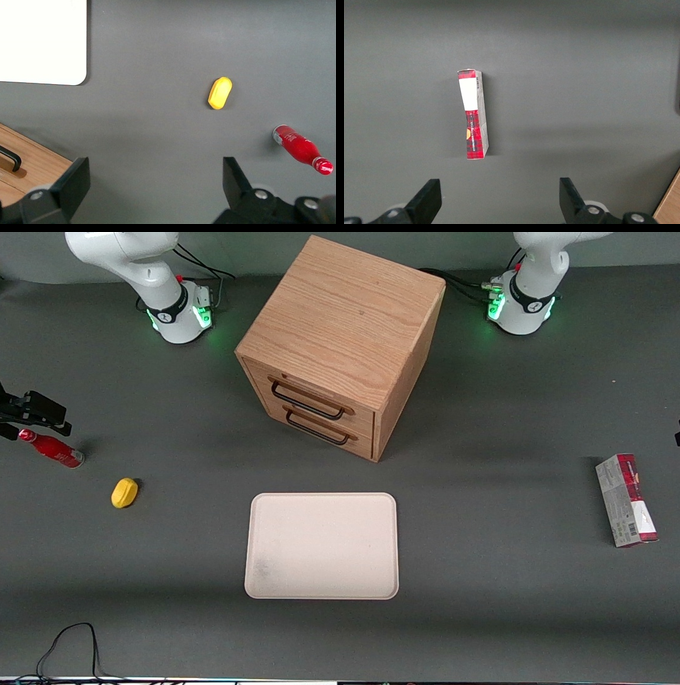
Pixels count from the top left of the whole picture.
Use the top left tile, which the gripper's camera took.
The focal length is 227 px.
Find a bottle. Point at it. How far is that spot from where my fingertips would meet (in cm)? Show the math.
Where the fingertips would meet: at (153, 161), depth ~ 15.5 cm
Bottle: at (301, 150), depth ~ 47.1 cm
Ahead = object depth - fingertip depth = 47.1 - 15.5 = 31.6 cm
Right of the fingertips ~ 29.1 cm
Down from the fingertips ~ 8.6 cm
Total distance = sqrt(ahead**2 + right**2 + down**2) = sqrt(31.6**2 + 29.1**2 + 8.6**2) = 43.8 cm
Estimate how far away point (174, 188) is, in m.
0.62
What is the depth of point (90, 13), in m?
0.57
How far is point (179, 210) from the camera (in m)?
0.63
